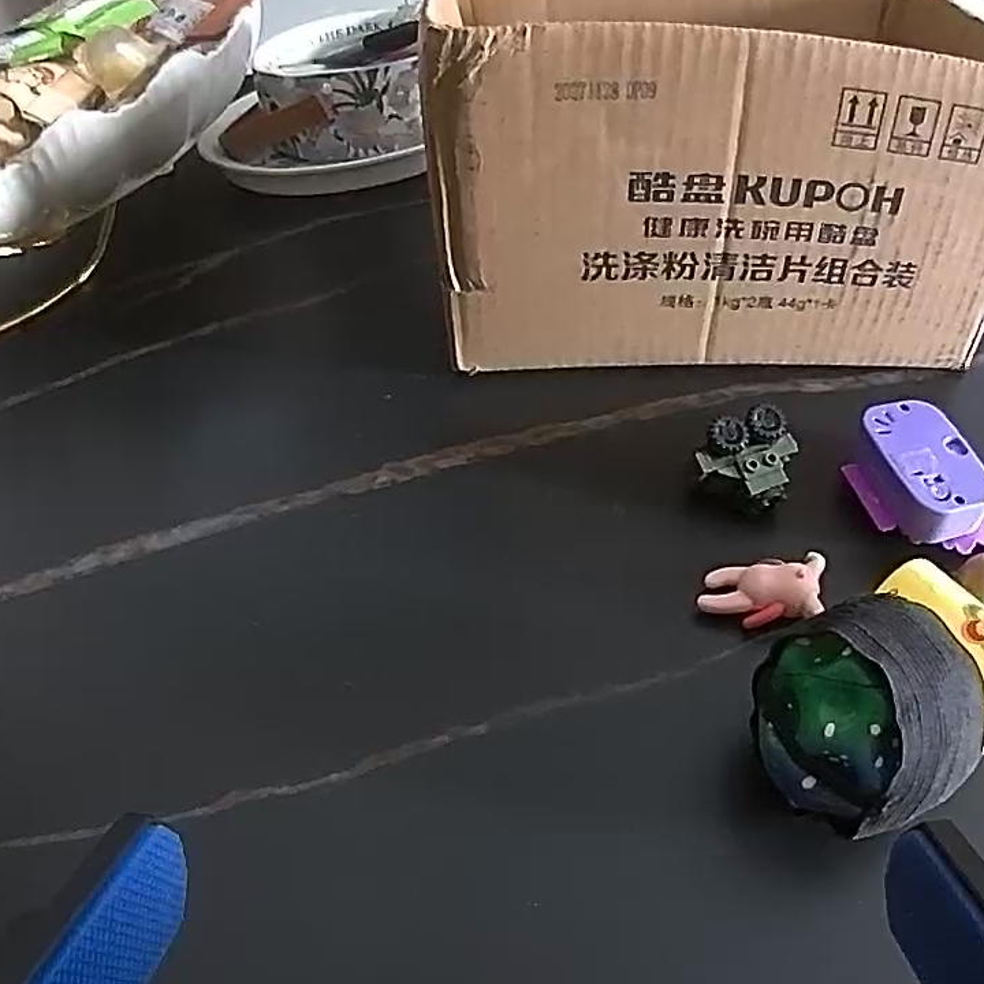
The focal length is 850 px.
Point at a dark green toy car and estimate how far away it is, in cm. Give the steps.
Location: (746, 462)
Opposite edges: (725, 506), (775, 405)
Size in the image = √((775 − 725)² + (506 − 405)²) = 113 px
Real size ≈ 4.0 cm
Distance = focal length × real size ÷ size in the image = 850 × 4.0 ÷ 113 = 30.1 cm
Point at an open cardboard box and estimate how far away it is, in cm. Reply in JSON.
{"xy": [737, 164], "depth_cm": 26.3}
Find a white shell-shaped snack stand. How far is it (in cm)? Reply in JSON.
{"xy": [40, 96], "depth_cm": 31.4}
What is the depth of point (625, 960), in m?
0.21
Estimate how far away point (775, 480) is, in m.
0.29
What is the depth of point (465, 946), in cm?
21.2
